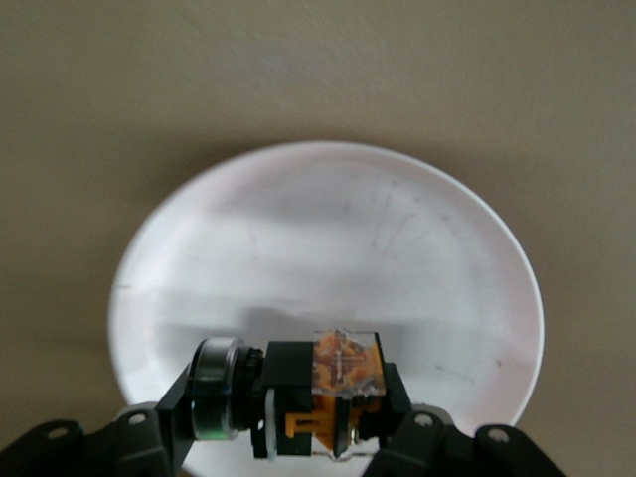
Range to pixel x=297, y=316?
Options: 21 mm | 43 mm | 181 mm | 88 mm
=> 181 mm
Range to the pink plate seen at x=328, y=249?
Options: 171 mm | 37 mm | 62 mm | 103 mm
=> 171 mm
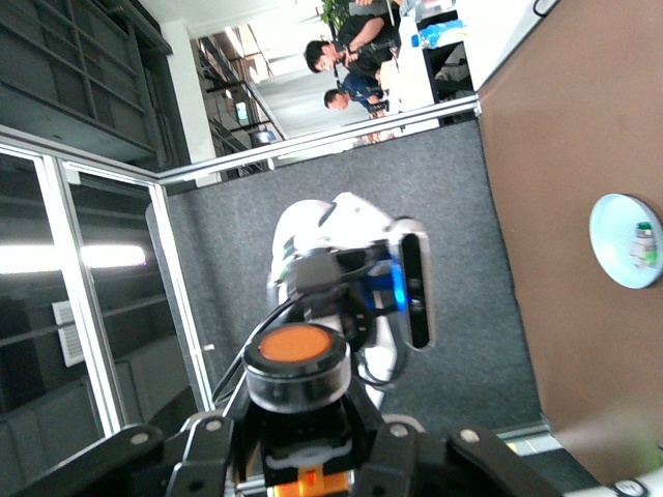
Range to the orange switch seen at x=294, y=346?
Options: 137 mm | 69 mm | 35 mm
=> 137 mm
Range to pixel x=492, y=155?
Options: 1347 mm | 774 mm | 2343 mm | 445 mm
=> 1347 mm
